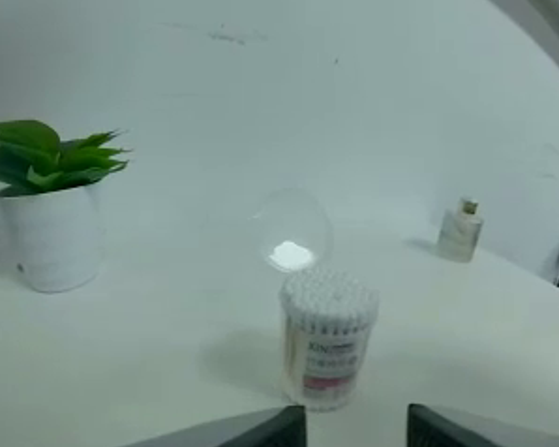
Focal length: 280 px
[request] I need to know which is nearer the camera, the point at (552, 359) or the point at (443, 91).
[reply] The point at (552, 359).
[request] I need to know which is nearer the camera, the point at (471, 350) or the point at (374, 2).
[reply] The point at (471, 350).
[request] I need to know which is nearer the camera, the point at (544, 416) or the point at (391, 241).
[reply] The point at (544, 416).
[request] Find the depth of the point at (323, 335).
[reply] Around 5.6 in.
